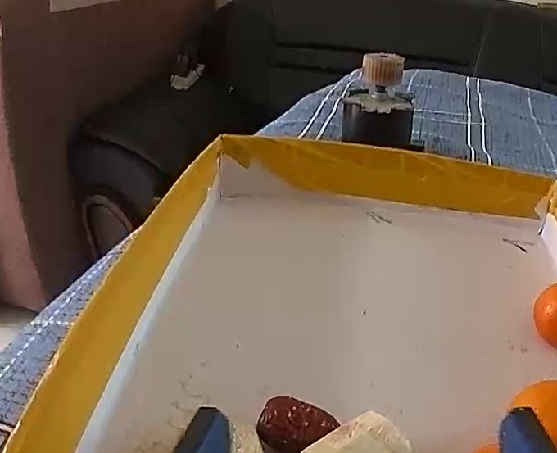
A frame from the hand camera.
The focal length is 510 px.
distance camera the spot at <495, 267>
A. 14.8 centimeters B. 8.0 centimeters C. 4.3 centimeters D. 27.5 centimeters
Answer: D
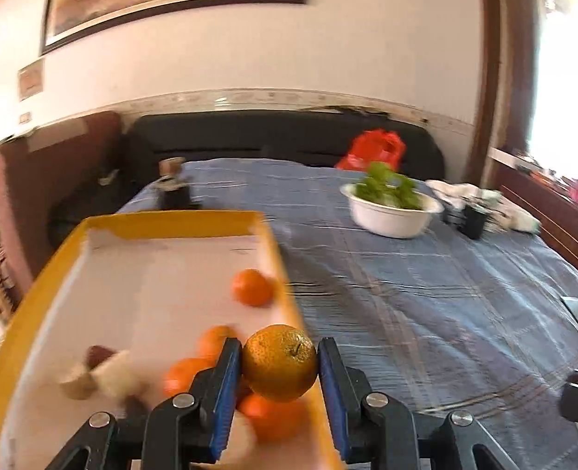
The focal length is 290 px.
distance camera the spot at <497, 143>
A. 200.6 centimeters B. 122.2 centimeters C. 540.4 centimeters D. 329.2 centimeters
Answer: B
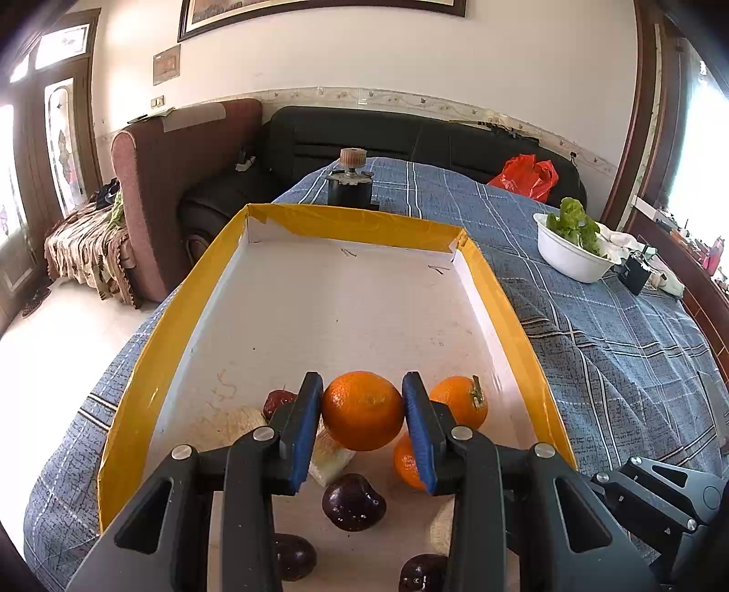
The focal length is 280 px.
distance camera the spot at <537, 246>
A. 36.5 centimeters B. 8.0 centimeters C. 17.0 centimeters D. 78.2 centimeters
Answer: A
